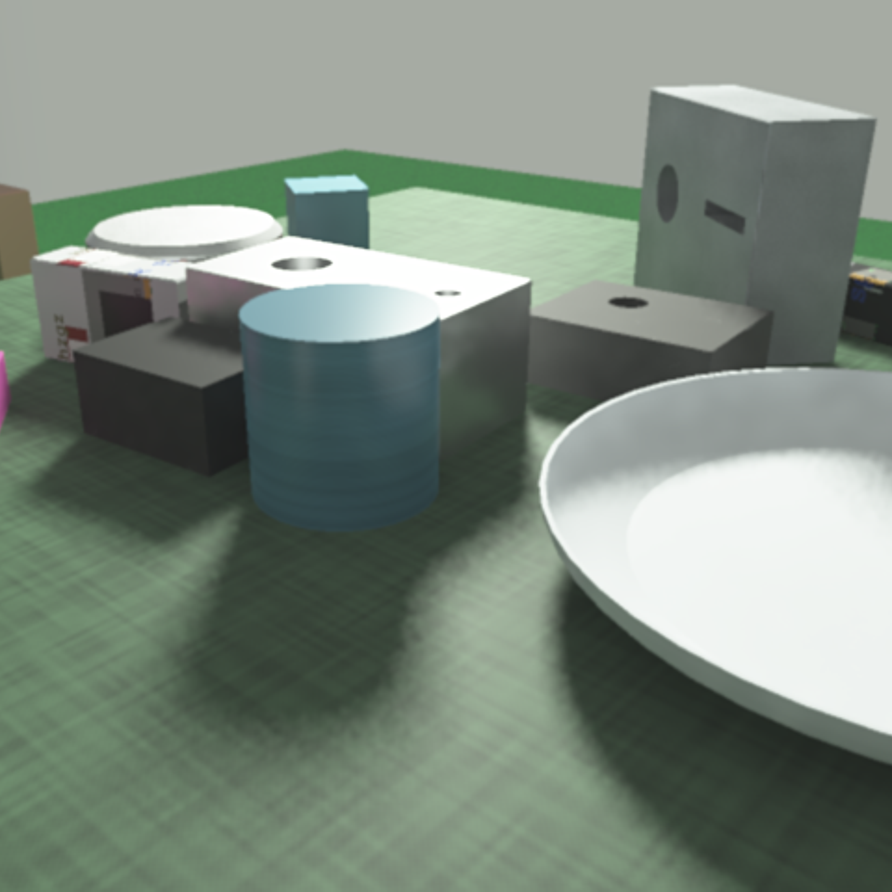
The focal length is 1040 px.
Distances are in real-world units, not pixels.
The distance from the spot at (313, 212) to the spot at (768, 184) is 229 millimetres.
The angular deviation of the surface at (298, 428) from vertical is 0°.
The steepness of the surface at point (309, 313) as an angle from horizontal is 0°.
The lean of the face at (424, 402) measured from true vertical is 0°.
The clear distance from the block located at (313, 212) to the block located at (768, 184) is 132 millimetres.
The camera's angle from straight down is 66°.
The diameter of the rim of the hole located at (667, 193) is 24 millimetres.
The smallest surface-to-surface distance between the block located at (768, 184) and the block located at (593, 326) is 5 millimetres.
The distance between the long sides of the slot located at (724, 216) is 6 millimetres.
